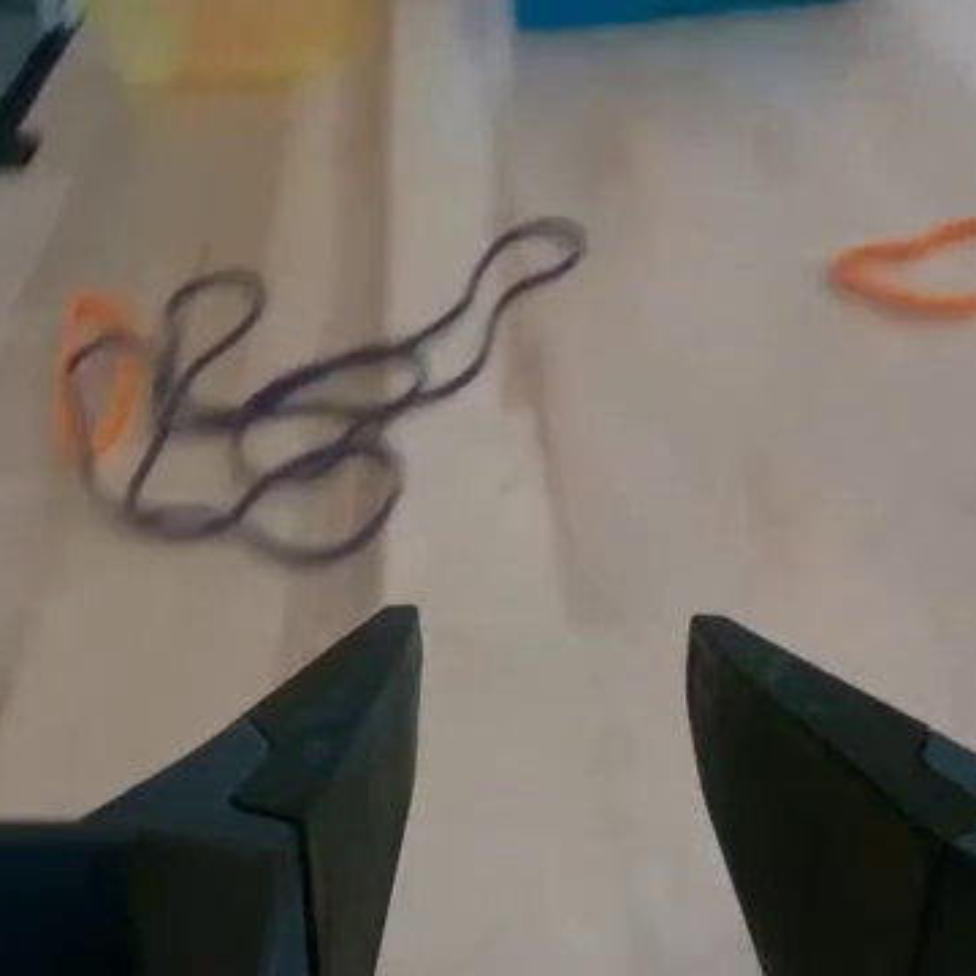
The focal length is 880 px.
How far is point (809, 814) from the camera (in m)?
0.075
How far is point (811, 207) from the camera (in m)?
0.304
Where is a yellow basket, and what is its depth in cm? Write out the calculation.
Location: (212, 42)
Edges: (104, 42), (353, 42)
Span in the image = 353 − 104 = 249 px
Real span ≈ 11.7 cm
Depth = focal length × real span ÷ span in the image = 880 × 11.7 ÷ 249 = 41.3 cm
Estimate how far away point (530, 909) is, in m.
0.167
